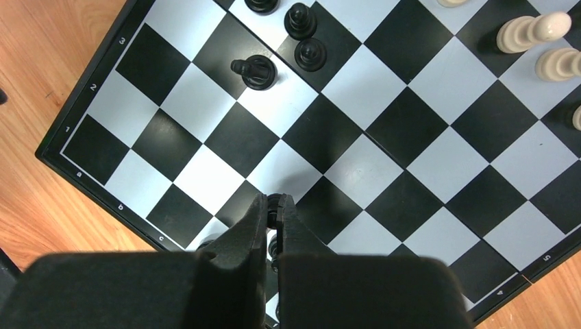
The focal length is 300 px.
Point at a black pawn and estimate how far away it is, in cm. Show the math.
Location: (309, 51)
Endpoints: (310, 38), (310, 71)
Apparent span = 71 - 38 = 33 px
True span ≈ 1.6 cm
Distance from the camera = focal length · true span / apparent span = 300 · 1.6 / 33 = 14.5 cm
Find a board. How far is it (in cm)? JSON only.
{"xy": [416, 140], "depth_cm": 15.8}
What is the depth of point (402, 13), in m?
0.143
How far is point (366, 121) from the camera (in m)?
0.158
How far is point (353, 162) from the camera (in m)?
0.164
